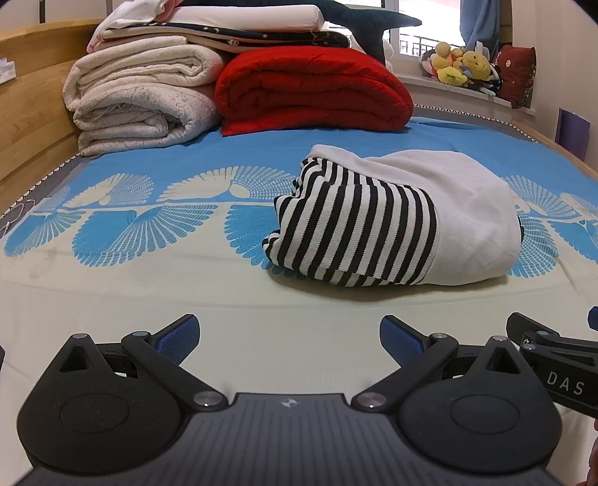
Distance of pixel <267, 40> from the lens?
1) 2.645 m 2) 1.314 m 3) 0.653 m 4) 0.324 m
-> 3) 0.653 m
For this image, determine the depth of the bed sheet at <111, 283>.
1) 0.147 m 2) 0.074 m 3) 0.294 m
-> 3) 0.294 m
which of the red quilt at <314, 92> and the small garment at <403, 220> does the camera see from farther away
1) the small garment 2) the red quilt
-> 2) the red quilt
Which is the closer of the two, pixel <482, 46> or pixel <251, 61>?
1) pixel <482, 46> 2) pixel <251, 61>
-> 2) pixel <251, 61>
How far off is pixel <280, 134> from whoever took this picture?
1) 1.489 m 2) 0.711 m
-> 2) 0.711 m
